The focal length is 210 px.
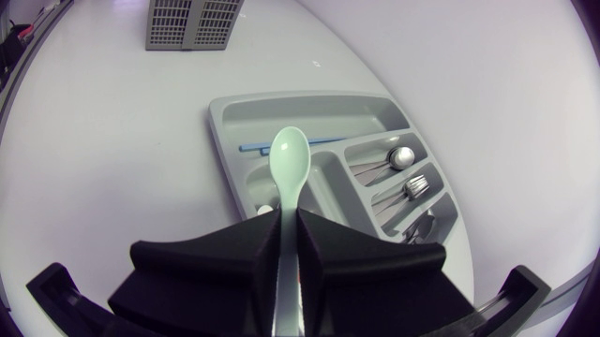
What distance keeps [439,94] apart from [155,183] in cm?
64.4

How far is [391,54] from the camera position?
550 millimetres

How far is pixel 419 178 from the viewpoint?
34.0cm

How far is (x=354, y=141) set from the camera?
25.7 cm

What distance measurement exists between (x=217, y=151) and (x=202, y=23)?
0.677 ft

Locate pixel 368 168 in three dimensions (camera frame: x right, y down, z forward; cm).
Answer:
(12.0, 1.7, 31.5)

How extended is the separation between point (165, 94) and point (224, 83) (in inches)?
3.44

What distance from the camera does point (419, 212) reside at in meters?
0.286

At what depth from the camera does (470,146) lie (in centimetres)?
42.3

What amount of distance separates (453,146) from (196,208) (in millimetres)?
612

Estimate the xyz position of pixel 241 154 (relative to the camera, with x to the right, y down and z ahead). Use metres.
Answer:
(-0.054, -0.003, 0.229)

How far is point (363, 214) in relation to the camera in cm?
21.1

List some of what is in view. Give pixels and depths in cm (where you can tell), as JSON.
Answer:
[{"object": "thin blue stick", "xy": [255, 147], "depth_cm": 23.8}, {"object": "pale green plastic spoon", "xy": [288, 162]}, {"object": "metal fork", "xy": [419, 188], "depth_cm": 33.3}]

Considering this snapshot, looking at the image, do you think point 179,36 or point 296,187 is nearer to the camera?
point 296,187

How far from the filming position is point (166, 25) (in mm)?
227

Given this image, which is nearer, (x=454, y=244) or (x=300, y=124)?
(x=300, y=124)

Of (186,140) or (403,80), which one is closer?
(186,140)

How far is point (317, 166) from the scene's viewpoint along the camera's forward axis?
0.797ft
